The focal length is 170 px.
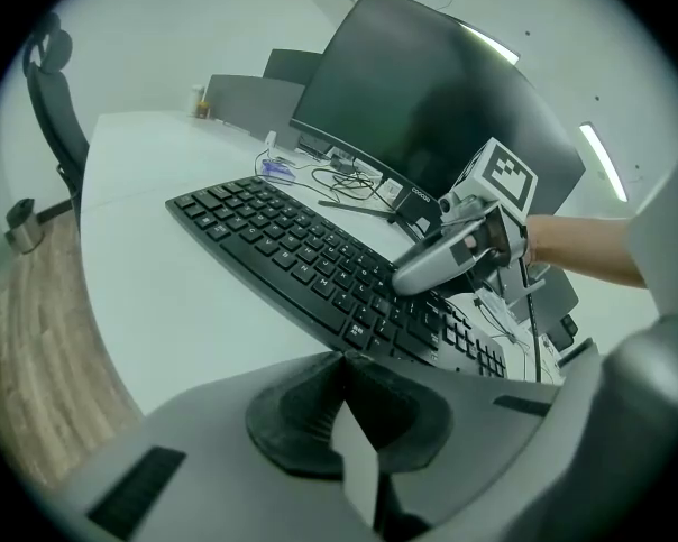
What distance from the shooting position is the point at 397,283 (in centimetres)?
15.7

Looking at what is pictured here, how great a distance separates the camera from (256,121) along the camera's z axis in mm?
532

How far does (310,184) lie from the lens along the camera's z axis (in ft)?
1.25

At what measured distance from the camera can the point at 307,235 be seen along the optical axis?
16.6 cm

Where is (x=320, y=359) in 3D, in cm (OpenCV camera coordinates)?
(-1.2, 5.5, 9.8)

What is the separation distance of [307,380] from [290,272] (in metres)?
0.08

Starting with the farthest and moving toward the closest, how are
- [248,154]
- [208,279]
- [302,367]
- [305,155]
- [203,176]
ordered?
[305,155], [248,154], [203,176], [208,279], [302,367]

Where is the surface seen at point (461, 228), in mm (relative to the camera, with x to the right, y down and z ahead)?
(112, -39, 132)

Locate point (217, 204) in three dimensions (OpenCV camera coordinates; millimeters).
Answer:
(-118, -64, 138)

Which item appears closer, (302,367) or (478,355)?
(302,367)

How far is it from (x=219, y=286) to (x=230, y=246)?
33 millimetres

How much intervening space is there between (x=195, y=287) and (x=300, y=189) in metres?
0.29

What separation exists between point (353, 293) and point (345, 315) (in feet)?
0.07

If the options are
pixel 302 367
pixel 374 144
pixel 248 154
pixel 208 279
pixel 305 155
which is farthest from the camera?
pixel 305 155

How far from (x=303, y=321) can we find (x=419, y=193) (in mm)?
334

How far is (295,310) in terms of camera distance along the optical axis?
0.375ft

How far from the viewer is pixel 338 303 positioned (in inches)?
4.97

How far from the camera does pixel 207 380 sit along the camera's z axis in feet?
0.23

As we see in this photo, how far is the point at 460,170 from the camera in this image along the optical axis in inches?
10.15

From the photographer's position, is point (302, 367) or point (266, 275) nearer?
point (302, 367)

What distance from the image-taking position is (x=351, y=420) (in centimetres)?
10.3

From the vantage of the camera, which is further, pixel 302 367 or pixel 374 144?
pixel 374 144

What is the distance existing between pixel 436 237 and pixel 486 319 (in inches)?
11.25
